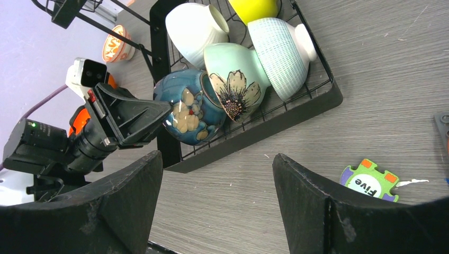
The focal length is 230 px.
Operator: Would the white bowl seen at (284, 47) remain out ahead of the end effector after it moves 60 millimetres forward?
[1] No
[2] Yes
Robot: [2] Yes
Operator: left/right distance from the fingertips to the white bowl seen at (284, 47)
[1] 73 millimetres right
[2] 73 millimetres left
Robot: [1] 73 millimetres right
